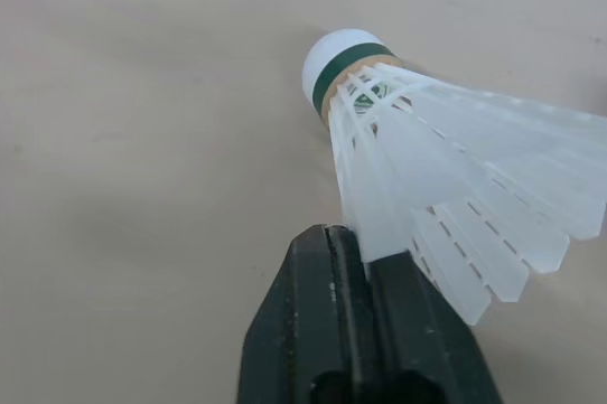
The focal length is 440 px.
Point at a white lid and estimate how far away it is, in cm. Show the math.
Pixel: (339, 39)
Edge pixels: (303, 81), (363, 31)
Apparent size = √((363 − 303)² + (81 − 31)²) = 78 px
True size ≈ 2.3 cm
Depth = focal length × true size ÷ apparent size = 440 × 2.3 ÷ 78 = 13.0 cm
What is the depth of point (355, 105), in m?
0.11
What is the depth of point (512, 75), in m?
0.15
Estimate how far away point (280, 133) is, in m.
0.13
